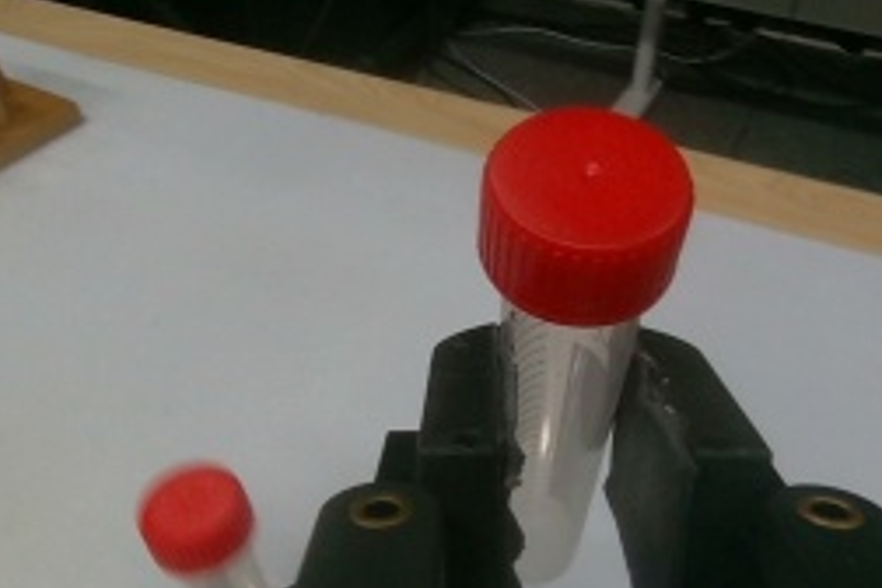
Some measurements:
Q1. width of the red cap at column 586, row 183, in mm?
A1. The breadth of the red cap at column 586, row 183 is about 16 mm.

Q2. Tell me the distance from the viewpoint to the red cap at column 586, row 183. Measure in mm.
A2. Relative to the camera, the red cap at column 586, row 183 sits at a depth of 59 mm.

